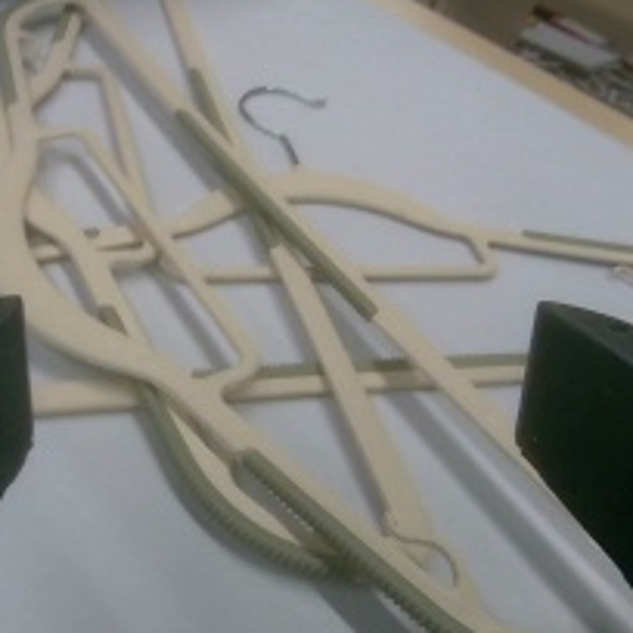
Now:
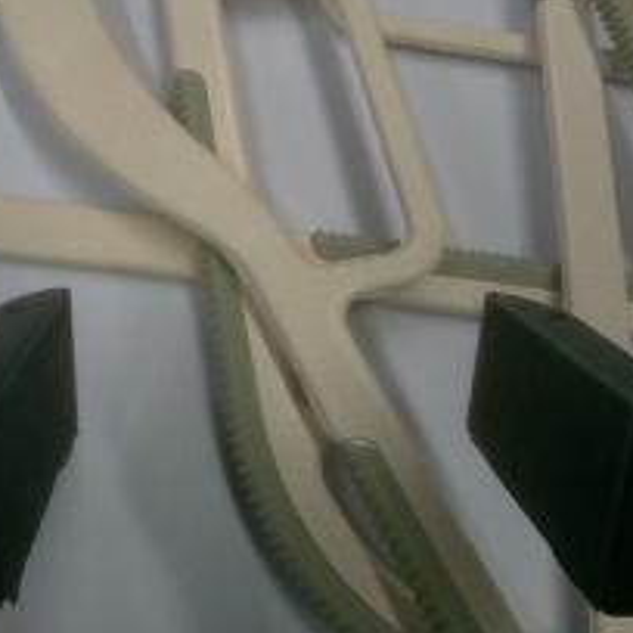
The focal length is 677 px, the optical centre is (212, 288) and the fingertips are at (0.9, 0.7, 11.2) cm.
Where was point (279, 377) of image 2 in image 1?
[196, 437]
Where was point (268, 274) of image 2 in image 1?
[174, 385]
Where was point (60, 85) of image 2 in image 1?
[40, 319]
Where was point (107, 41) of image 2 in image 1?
[59, 296]
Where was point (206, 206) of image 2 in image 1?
[130, 359]
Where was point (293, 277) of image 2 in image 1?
[188, 384]
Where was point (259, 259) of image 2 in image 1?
[167, 378]
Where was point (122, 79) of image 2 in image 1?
[73, 311]
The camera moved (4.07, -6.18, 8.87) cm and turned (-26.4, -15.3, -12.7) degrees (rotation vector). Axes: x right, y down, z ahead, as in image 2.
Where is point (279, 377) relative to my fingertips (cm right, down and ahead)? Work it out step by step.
Same point in image 1: (196, 437)
Lens distortion: small
Corrected for the turn = (196, 437) rotated by (26.4, 15.3, 12.7) degrees = (385, 134)
Disparity in y = 134 - 377 = -243 px
Pixels from centre = 134 - 288 = -154 px
Depth = (focal length · move down - pixels from centre · move ahead) / disparity = (677 · (-6.18) - (-154) · 8.87) / (-243) = (-4183.86 - (-1365.98)) / (-243) = -2817.88 / (-243) = 11.6 cm
Right of the camera = (x - centre x) · depth / focal length = (279 - 212) · 11.6 / 677 = 1.1 cm
Down from the camera = (y - centre y) · depth / focal length = (377 - 288) · 11.6 / 677 = 1.5 cm
Offset = (right, down, depth) - fingertips = (1.1, 1.5, 11.6) - (0.9, 0.7, 11.2) = (0.2, 0.8, 0.4) cm
Is that point where the fingertips would close? yes
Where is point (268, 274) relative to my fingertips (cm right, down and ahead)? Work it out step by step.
Same point in image 1: (174, 385)
Lens distortion: small
Corrected for the turn = (174, 385) rotated by (26.4, 15.3, 12.7) degrees = (376, 74)
Disparity in y = 74 - 274 = -200 px
Pixels from centre = 74 - 288 = -214 px
Depth = (focal length · move down - pixels from centre · move ahead) / disparity = (677 · (-6.18) - (-214) · 8.87) / (-200) = (-4183.86 - (-1898.18)) / (-200) = -2285.68 / (-200) = 11.4 cm
Right of the camera = (x - centre x) · depth / focal length = (268 - 212) · 11.4 / 677 = 0.9 cm
Down from the camera = (y - centre y) · depth / focal length = (274 - 288) · 11.4 / 677 = -0.2 cm
Offset = (right, down, depth) - fingertips = (0.9, -0.2, 11.4) - (0.9, 0.7, 11.2) = (0.0, -0.9, 0.2) cm
Is that point where the fingertips would close? yes
